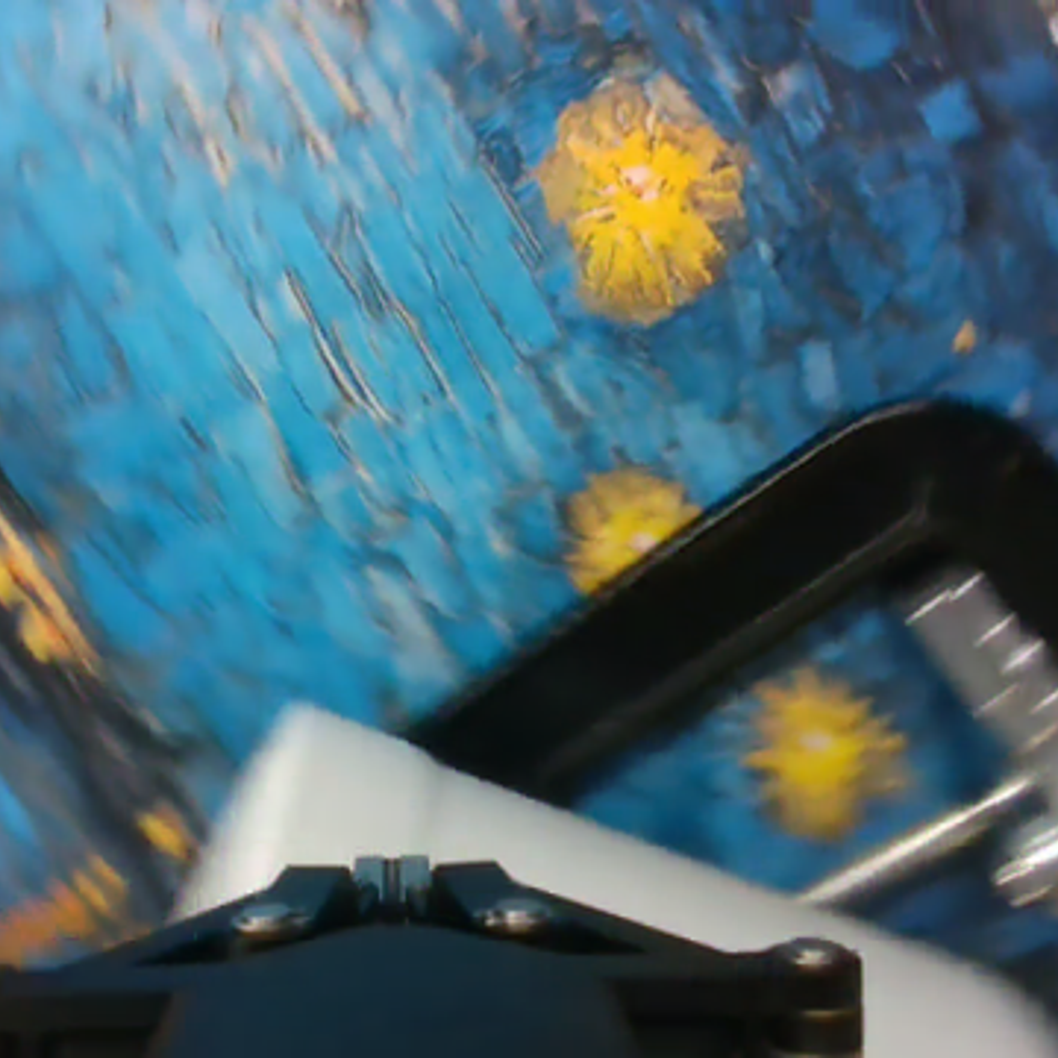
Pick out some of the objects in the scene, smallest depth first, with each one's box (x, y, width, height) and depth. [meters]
- yellow object: [535, 76, 209, 250], 0.370 m
- yellow object: [567, 467, 132, 127], 0.401 m
- yellow object: [744, 670, 161, 171], 0.427 m

